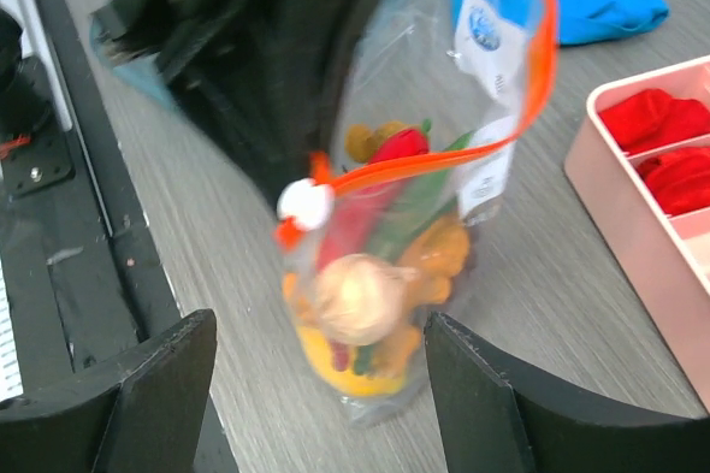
end effector tip to the bag seen at column 415, row 210 distance (metres) ... 0.092
